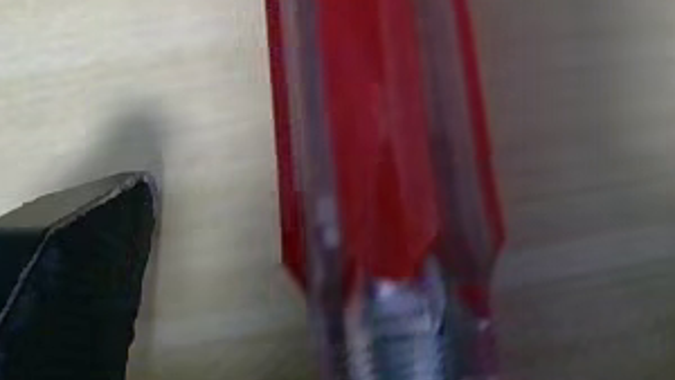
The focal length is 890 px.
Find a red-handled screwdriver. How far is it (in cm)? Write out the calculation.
Position in the image: (379, 140)
Edges: (282, 210), (493, 190)
Span in pixels = √((493 - 282)² + (210 - 190)²) = 212 px
True span ≈ 2.3 cm
Depth = focal length × true span / span in pixels = 890 × 2.3 / 212 = 9.7 cm
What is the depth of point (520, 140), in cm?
11.2
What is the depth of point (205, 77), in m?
0.115
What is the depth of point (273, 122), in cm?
10.1
